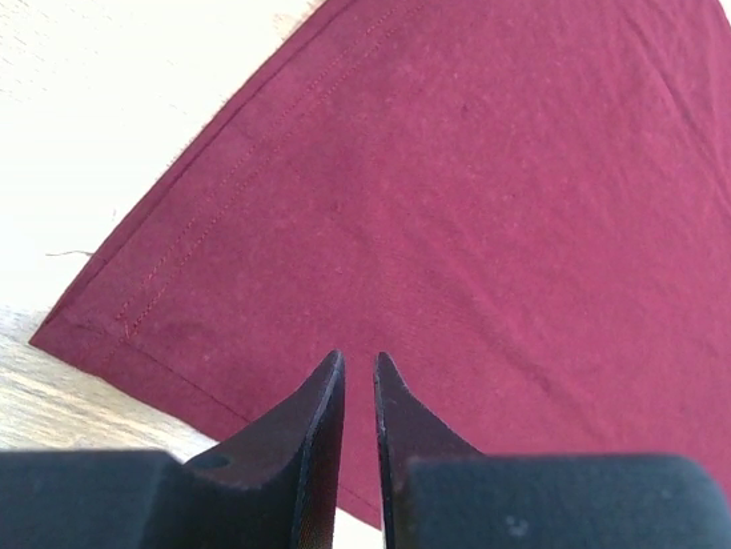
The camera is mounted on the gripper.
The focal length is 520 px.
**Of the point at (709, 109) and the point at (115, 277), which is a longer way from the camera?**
The point at (709, 109)

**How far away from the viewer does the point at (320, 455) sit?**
9.6 cm

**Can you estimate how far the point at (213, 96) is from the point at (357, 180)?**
7.0 cm

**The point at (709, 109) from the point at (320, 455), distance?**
45.3 cm

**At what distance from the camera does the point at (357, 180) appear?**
24.0 cm

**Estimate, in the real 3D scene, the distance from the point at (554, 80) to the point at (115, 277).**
26.7 cm

